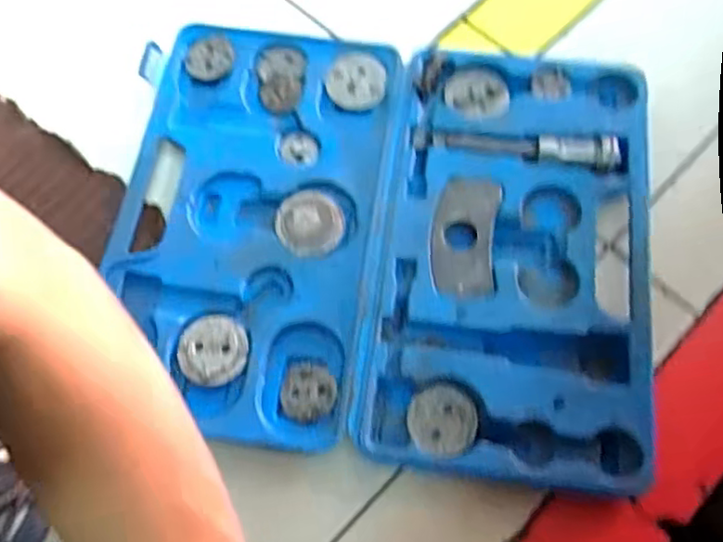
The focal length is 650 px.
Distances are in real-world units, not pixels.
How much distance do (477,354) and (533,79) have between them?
0.243 m

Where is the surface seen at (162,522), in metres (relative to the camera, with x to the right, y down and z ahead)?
(-0.083, 0.106, 0.272)

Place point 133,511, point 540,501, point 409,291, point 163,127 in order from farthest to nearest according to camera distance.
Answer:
point 163,127 > point 409,291 > point 540,501 > point 133,511

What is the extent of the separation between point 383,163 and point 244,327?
0.168 meters

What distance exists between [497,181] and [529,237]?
5.0 centimetres

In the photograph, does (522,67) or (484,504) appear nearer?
(484,504)

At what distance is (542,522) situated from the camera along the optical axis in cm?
42.4

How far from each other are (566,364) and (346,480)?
0.169 metres

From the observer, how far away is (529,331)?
454 mm

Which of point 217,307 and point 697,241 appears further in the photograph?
point 697,241

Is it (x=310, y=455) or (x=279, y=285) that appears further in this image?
(x=279, y=285)

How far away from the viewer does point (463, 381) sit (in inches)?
17.61

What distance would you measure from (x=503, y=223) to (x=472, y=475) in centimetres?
18.5

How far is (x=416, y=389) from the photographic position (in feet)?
1.479

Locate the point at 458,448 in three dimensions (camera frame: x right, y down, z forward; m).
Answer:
(0.065, 0.119, 0.434)

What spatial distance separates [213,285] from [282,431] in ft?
0.389

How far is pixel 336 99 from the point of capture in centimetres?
55.2

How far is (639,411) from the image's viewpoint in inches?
16.79

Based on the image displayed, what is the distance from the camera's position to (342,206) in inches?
20.04

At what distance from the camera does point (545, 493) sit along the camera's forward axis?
42.8 centimetres

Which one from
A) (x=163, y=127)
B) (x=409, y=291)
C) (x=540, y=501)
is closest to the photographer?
(x=540, y=501)

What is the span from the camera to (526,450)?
0.424 metres

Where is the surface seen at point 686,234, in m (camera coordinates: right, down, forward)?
(0.408, -0.046, 0.816)
